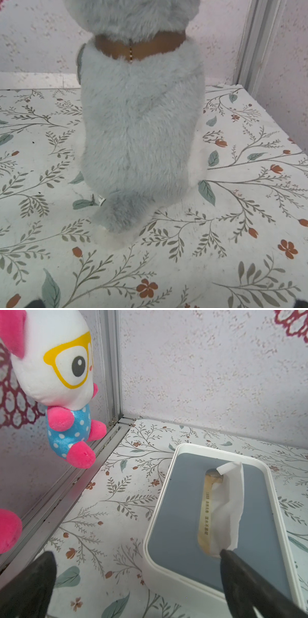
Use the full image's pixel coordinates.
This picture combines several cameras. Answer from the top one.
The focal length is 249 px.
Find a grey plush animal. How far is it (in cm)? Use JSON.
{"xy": [140, 130], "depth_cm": 19.0}
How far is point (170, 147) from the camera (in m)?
0.198
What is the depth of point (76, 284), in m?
0.185
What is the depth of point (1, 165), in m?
0.267
